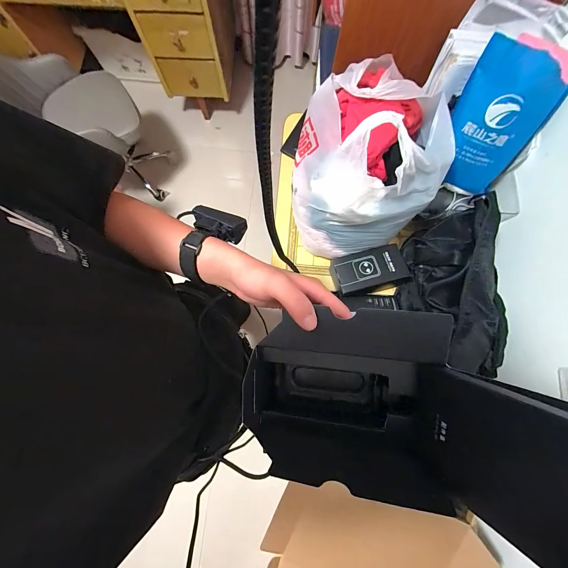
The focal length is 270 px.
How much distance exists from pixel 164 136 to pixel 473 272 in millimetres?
1638

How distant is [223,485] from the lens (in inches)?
24.05

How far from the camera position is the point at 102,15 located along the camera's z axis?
1.363 m

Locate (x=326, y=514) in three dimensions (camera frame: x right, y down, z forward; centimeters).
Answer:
(9.9, 53.7, 63.2)

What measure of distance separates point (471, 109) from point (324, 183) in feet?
1.240

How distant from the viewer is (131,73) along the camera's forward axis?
5.700 ft

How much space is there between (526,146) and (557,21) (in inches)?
10.07

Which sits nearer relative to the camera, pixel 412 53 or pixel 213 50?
pixel 412 53

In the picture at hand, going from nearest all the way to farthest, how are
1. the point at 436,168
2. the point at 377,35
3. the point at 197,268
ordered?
the point at 197,268
the point at 436,168
the point at 377,35

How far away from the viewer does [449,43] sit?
61.7cm

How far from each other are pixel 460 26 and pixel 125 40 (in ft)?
6.006

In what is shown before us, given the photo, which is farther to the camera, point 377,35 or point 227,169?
point 227,169

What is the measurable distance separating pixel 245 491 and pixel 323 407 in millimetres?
463

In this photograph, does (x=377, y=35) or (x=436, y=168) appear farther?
(x=377, y=35)

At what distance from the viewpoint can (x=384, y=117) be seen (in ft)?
1.399

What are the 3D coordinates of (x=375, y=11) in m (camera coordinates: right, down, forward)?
(0.225, -0.668, 0.668)

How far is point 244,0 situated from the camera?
1.560 meters

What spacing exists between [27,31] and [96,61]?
48.0 cm

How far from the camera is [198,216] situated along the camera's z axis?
35.0 cm

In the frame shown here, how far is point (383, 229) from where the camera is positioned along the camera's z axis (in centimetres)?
62.9

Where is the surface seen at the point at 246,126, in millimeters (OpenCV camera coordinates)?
(-232, -974, 1680)

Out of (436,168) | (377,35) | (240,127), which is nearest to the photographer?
(436,168)

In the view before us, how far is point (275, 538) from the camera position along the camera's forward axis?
61.2 cm
